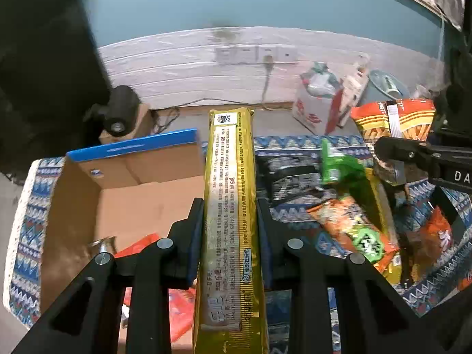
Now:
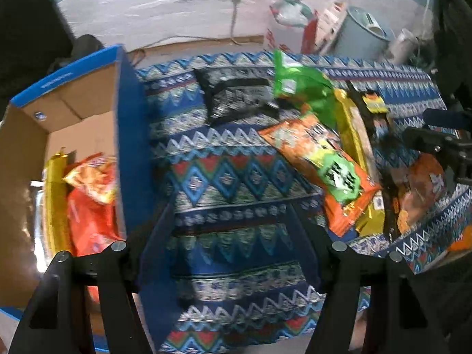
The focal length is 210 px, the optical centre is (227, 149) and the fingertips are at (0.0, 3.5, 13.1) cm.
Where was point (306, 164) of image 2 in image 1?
[344, 236]
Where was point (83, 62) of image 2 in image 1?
[157, 137]
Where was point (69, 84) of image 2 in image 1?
[138, 153]
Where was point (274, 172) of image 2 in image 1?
[318, 242]
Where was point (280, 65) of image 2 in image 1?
[326, 156]
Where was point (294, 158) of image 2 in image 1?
[335, 232]
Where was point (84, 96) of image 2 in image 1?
[149, 165]
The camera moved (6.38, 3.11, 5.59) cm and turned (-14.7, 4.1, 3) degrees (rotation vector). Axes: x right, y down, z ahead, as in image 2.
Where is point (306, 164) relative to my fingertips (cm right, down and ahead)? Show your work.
Same point in image 1: (344, 236)
Lens distortion: too large to triangulate
Estimated depth ~ 22.8 cm
Right of the camera ~ 9.0 cm
Down from the camera ~ 1.6 cm
Offset = (right, down, depth) - fingertips = (9.0, 1.6, 22.8) - (0.0, 3.5, 13.1) = (9.0, -1.9, 9.7) cm
Would the fingertips close on that exact spot? no
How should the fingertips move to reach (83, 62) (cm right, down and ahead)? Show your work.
Same point in image 1: (157, 137)
Lens distortion: too large to triangulate
Estimated depth ~ 19.8 cm
Right of the camera ~ -18.0 cm
Down from the camera ~ -10.9 cm
Offset = (right, down, depth) - fingertips = (-18.0, -10.9, 19.8) - (0.0, 3.5, 13.1) = (-18.0, -14.4, 6.7) cm
Would the fingertips close on that exact spot? no
